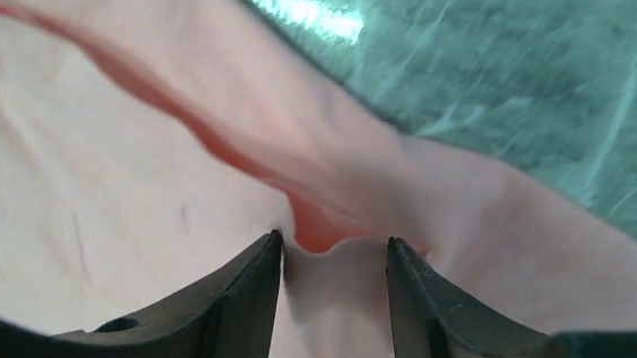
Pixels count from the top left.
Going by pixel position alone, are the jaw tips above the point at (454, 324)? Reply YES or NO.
YES.
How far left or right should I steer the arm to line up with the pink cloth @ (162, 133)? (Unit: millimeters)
Around 63 mm left.
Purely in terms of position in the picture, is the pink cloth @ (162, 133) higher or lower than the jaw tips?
In the picture, the pink cloth @ (162, 133) appears higher than the jaw tips.
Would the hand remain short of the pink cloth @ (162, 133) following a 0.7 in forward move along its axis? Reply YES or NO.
YES.
